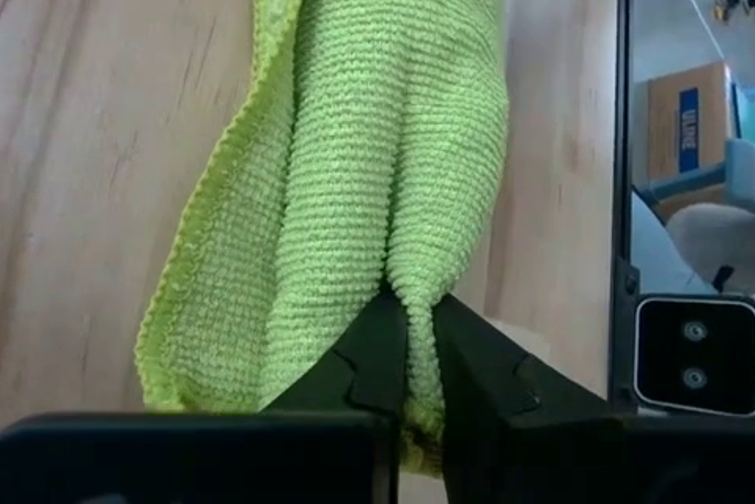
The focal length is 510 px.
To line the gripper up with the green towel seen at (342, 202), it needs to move 1.7cm to the left.
